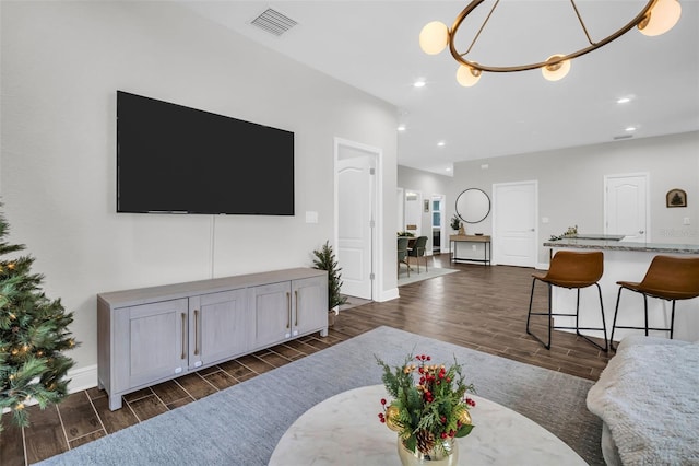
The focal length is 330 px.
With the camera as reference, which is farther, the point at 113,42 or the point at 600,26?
the point at 600,26

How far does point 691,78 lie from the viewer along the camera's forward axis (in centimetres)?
408

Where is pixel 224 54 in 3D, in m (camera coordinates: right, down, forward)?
(-1.16, -1.65, 3.07)

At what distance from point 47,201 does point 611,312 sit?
4854 millimetres

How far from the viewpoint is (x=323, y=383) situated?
2.42 metres

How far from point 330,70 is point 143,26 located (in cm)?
193

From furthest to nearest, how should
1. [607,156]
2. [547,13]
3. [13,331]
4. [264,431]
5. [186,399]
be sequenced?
[607,156], [547,13], [186,399], [264,431], [13,331]

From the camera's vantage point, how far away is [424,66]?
3.75 meters

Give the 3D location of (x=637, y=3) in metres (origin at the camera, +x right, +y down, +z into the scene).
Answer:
(2.31, -1.84, 2.67)

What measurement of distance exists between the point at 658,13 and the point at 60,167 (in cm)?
360

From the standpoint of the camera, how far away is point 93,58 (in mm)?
2365

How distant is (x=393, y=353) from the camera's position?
2.93m

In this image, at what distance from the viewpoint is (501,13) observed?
2.81 metres

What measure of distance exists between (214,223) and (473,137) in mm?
5727

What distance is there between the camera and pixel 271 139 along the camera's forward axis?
3340 millimetres

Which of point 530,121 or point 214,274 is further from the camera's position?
point 530,121

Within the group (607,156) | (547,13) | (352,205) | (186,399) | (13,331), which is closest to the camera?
(13,331)

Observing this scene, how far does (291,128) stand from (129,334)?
8.09ft

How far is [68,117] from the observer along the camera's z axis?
2.27 metres

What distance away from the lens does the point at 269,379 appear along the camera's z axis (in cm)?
248

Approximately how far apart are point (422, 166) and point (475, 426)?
992 centimetres

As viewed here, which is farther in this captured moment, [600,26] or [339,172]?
[339,172]

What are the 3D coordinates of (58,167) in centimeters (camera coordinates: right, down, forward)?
(-196, -44, 223)
